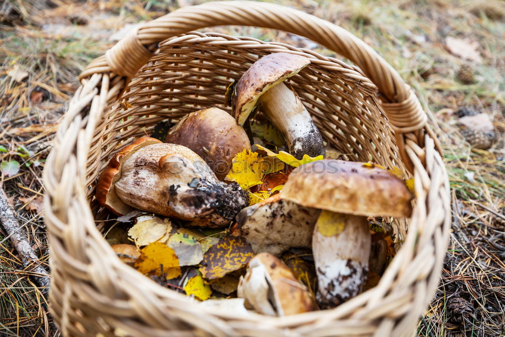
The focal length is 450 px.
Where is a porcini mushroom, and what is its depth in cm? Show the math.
Position in the image: (177, 186)
Edges: (107, 166), (244, 206)
Size in the image = √((244 - 107)² + (206 - 166)²) = 143 px
Real size ≈ 12.0 cm
Distance from the camera = focal length · real size / size in the image = 450 · 12.0 / 143 = 37.8 cm
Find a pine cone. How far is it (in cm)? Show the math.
Position in the image: (479, 138)
Edges: (461, 134), (495, 141)
Size in the image = √((495 - 461)² + (141 - 134)²) = 35 px
Real size ≈ 4.9 cm
Distance from the camera = focal length · real size / size in the image = 450 · 4.9 / 35 = 63.0 cm
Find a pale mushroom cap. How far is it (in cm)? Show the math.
Position in the image: (349, 189)
Edges: (287, 180), (411, 198)
Size in the image = √((411 - 287)² + (198 - 180)²) = 125 px
Real size ≈ 8.6 cm
Distance from the camera = focal length · real size / size in the image = 450 · 8.6 / 125 = 31.0 cm
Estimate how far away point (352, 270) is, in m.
0.33
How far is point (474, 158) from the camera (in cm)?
60.6
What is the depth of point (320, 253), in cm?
33.7
